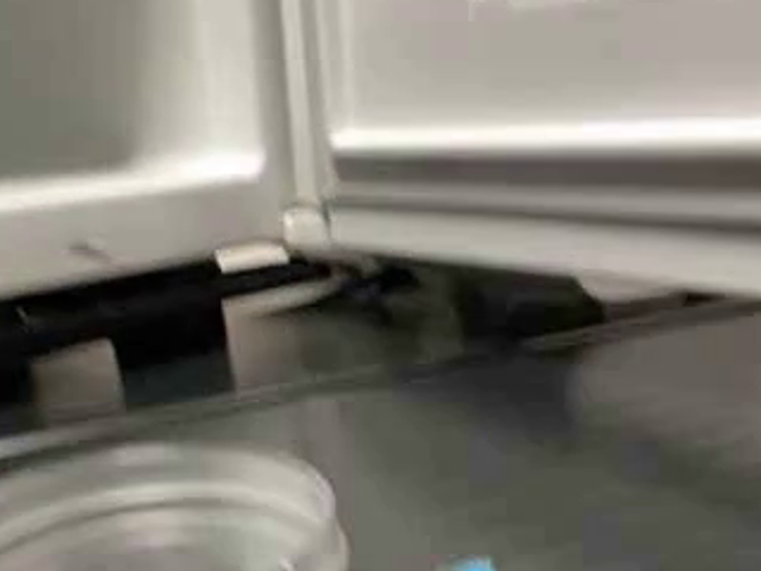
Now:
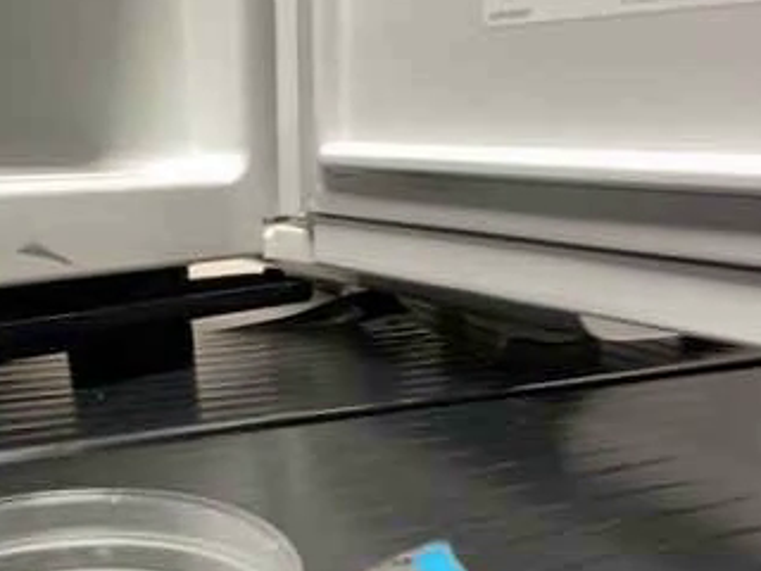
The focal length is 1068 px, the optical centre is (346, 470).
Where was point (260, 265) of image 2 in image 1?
[284, 253]
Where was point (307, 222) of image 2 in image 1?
[324, 210]
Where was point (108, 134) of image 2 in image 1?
[136, 139]
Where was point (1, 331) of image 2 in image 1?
[54, 325]
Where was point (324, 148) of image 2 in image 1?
[334, 140]
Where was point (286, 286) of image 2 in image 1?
[308, 270]
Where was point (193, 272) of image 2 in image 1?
[223, 262]
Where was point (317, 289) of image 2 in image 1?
[337, 270]
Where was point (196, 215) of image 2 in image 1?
[221, 208]
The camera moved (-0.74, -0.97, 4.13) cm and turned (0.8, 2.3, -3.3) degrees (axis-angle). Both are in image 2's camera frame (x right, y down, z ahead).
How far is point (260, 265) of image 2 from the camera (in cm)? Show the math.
Same point in image 1: (284, 253)
Lens distortion: small
Without the rotation = (284, 253) rotated by (-0.8, -2.3, 3.3) degrees = (253, 263)
Disparity in x = 253 - 260 = -7 px, too small to triangulate
Depth by eye ≈ 48.5 cm
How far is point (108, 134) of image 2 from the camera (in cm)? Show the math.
Same point in image 1: (136, 139)
Lens distortion: small
Without the rotation = (136, 139) rotated by (-0.8, -2.3, 3.3) degrees = (111, 140)
Disparity in y = 140 - 134 = 6 px, too small to triangulate
Depth by eye ≈ 52.0 cm
